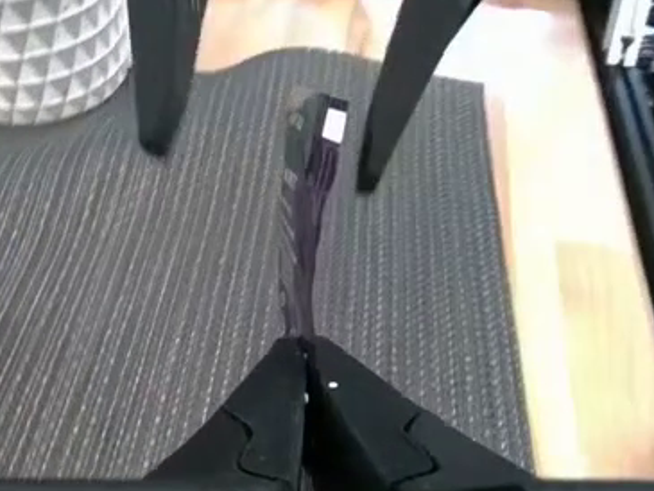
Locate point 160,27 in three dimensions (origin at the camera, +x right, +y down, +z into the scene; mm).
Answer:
(-37, -48, 126)

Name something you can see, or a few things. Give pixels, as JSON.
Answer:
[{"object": "dark tea sachet", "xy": [301, 224]}]

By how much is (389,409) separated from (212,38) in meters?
0.46

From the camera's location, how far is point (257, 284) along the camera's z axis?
1.061 feet

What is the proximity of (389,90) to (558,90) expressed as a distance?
15.54 inches

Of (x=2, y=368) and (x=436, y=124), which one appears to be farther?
(x=436, y=124)

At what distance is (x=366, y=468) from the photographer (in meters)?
0.07

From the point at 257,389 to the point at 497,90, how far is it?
43.7 cm

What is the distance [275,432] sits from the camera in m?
0.07

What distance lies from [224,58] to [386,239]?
219 millimetres

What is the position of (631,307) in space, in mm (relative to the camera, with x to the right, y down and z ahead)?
(168, 35, 346)

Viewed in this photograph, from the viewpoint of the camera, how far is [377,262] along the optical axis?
0.34m

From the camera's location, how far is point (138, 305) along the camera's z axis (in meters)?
0.31

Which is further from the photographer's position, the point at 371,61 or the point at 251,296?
the point at 371,61

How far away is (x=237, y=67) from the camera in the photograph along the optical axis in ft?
1.50

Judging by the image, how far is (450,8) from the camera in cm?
12.9

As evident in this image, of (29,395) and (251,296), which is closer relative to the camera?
(29,395)

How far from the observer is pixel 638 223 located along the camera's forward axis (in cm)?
39.1
